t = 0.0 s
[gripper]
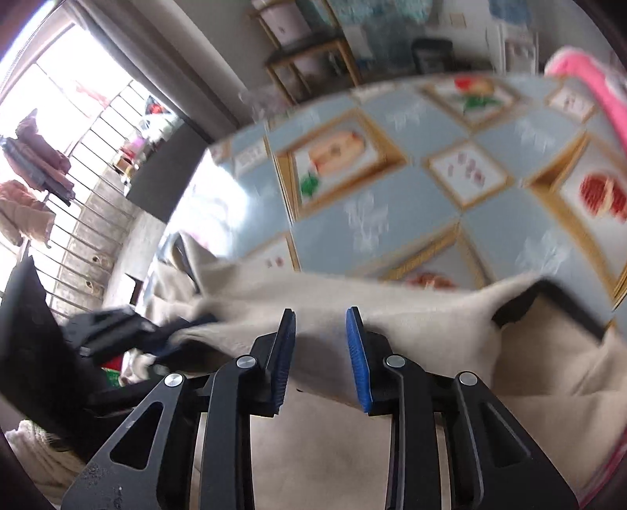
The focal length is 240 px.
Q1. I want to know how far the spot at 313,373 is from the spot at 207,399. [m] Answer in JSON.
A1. {"value_m": 0.063}

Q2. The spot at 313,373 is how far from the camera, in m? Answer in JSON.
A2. {"value_m": 0.117}

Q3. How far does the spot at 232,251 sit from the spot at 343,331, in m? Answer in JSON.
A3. {"value_m": 0.177}

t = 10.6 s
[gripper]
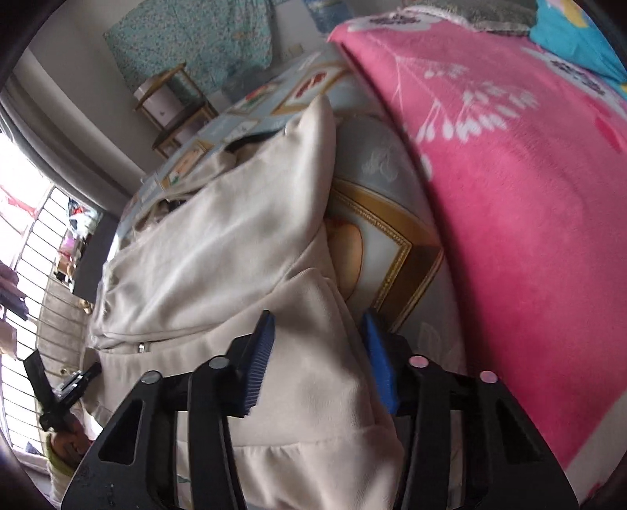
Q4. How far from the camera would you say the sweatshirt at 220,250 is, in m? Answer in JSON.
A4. {"value_m": 0.180}

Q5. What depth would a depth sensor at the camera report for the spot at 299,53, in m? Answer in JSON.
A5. {"value_m": 1.290}

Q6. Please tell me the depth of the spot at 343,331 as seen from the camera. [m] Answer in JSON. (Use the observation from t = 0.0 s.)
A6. {"value_m": 0.126}

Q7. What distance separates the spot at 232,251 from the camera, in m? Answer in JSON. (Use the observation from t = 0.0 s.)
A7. {"value_m": 0.257}

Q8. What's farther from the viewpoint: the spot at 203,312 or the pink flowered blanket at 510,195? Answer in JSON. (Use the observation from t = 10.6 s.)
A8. {"value": "spot at 203,312"}

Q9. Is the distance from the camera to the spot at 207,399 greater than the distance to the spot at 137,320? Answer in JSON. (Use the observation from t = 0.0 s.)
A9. {"value": false}

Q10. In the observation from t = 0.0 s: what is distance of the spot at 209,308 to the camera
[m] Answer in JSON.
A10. {"value_m": 0.157}

